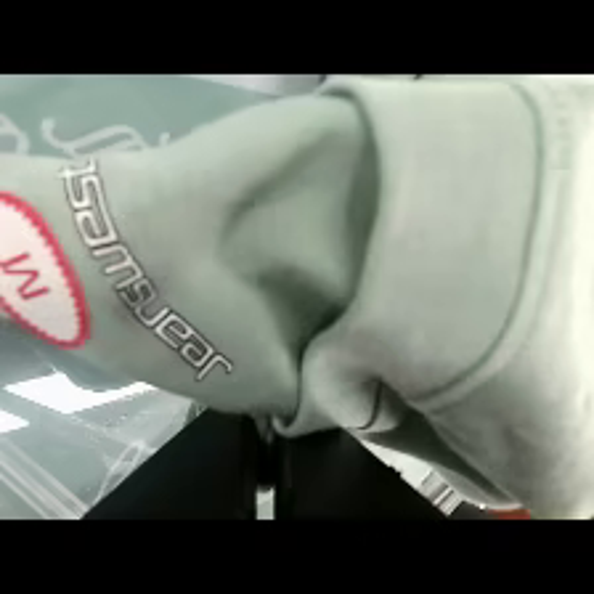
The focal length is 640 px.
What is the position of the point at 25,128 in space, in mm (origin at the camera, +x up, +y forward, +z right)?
(39, 139, -55)

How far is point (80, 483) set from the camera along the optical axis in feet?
0.63

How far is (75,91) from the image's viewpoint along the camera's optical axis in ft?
0.47

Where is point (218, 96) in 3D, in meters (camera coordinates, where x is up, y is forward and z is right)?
(0.060, 0.180, -0.016)

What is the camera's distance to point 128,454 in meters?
0.20

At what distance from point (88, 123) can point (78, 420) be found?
3.26 inches

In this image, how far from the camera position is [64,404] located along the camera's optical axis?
17.5 cm

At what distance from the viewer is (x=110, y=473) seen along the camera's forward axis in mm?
200

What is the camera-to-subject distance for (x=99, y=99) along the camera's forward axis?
0.15 metres

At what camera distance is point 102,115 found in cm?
15.3

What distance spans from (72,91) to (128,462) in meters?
0.12

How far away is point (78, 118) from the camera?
5.82 inches

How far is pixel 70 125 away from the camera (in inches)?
5.78

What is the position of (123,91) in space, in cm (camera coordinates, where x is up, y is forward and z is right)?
(5.3, 15.5, -3.7)
